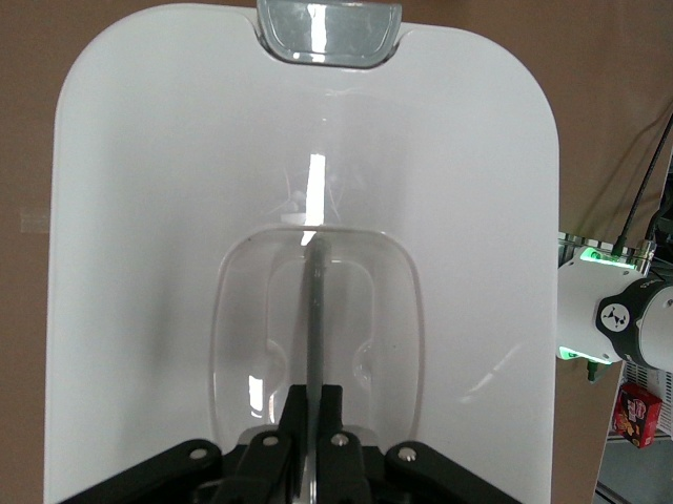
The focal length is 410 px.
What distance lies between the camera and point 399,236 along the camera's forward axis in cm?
19.5

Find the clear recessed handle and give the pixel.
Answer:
(351,305)

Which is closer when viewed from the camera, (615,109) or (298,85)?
(298,85)

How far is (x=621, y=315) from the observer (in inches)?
20.66

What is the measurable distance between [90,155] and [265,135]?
7.2cm

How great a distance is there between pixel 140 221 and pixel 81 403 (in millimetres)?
82

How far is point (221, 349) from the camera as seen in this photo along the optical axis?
19.1 centimetres

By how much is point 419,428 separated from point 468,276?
0.255 ft

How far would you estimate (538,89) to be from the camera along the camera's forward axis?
0.598 ft

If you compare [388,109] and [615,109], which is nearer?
[388,109]

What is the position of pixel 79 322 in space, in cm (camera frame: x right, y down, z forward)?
(-10.9, 2.8, 17.0)

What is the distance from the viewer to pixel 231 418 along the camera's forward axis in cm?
19.1

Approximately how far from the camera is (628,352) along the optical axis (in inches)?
20.97

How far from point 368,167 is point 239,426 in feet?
0.447

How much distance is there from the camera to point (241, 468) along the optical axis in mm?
101

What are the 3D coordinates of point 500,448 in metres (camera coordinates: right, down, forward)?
(0.077, 0.093, 0.195)

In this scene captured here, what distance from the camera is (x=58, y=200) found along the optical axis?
6.40 inches

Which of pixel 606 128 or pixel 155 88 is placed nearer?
pixel 155 88
